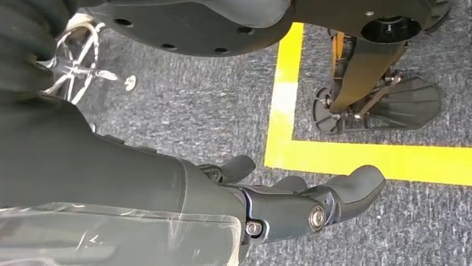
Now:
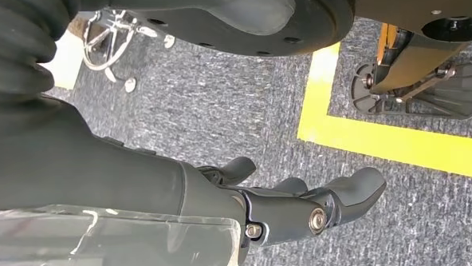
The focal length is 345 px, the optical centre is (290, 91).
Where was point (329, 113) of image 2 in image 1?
[294, 137]
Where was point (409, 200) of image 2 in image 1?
[377, 212]
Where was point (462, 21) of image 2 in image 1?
[394, 24]
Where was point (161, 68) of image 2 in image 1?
[122, 111]
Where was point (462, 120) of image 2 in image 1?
[417, 130]
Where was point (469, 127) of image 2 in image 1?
[423, 136]
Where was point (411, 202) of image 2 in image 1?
[379, 215]
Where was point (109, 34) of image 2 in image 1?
[66, 81]
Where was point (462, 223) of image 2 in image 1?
[428, 228]
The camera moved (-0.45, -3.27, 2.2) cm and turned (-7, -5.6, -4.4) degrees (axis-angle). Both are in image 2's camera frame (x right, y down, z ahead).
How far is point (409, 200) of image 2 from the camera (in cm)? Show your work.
In image 1: (377, 212)
Lens distortion: small
Corrected for the turn = (377, 212) rotated by (7, 5.6, 4.4) degrees = (402, 177)
Shift in y = 177 - 200 = -23 px
Pixels from centre = 177 - 91 = 86 px
Depth = (focal length × move down - pixels from centre × move ahead) / shift = (345 × (-3.27) - 86 × 2.2) / (-23) = (-1128.15 - 189.2) / (-23) = -1317.35 / (-23) = 57.3 cm
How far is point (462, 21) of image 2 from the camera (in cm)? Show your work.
In image 1: (394, 24)
Lens distortion: small
Corrected for the turn = (394, 24) rotated by (7, 5.6, 4.4) degrees = (443, -14)
Shift in y = -14 - 21 = -35 px
Pixels from centre = -14 - 91 = -105 px
Depth = (focal length × move down - pixels from centre × move ahead) / shift = (345 × (-3.27) - (-105) × 2.2) / (-35) = (-1128.15 - (-231)) / (-35) = -897.15 / (-35) = 25.6 cm
